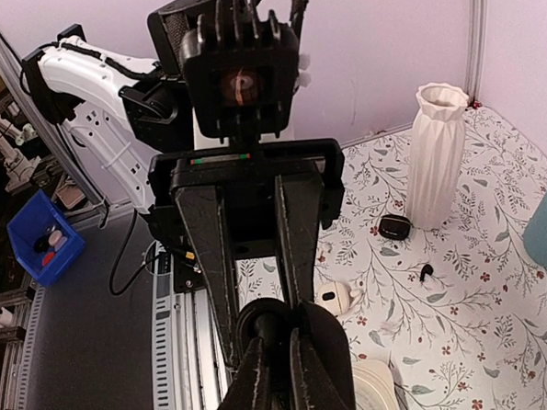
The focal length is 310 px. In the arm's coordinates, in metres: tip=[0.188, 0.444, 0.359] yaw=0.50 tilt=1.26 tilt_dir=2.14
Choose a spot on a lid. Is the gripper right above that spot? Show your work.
Lid: at (372, 377)
Where the gripper would land: (282, 351)
Gap right in the picture ≈ 0.048 m
Gap up in the picture ≈ 0.046 m, after correcting for the viewing angle (in raw pixels, the point is below the landing spot)
Picture right, in the arm's axes = (cos(yaw), sin(yaw)) = (cos(0.50), sin(0.50)) = (0.878, 0.479)
Picture up, in the arm's axes = (-sin(yaw), cos(yaw)) = (-0.479, 0.878)
Move = gap right × picture right + gap up × picture up = 0.048 × (0.878, 0.479) + 0.046 × (-0.479, 0.878) = (0.020, 0.063) m
New position = tip + move = (0.188, 0.444) + (0.020, 0.063) = (0.208, 0.507) m
Length of the move = √(0.020² + 0.063²) = 0.066 m
Lined up (within 0.02 m)? 0.066 ≥ 0.02, so no
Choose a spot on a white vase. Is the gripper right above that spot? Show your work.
White vase: at (438, 125)
Where the gripper would land: (282, 351)
Gap right in the picture ≈ 0.182 m
Gap up in the picture ≈ 0.278 m
Picture right, in the arm's axes = (cos(yaw), sin(yaw)) = (cos(0.50), sin(0.50)) = (0.878, 0.479)
Picture up, in the arm's axes = (-sin(yaw), cos(yaw)) = (-0.479, 0.878)
Move = gap right × picture right + gap up × picture up = 0.182 × (0.878, 0.479) + 0.278 × (-0.479, 0.878) = (0.027, 0.331) m
New position = tip + move = (0.188, 0.444) + (0.027, 0.331) = (0.215, 0.775) m
Length of the move = √(0.027² + 0.331²) = 0.332 m
Lined up (within 0.02 m)? 0.332 ≥ 0.02, so no
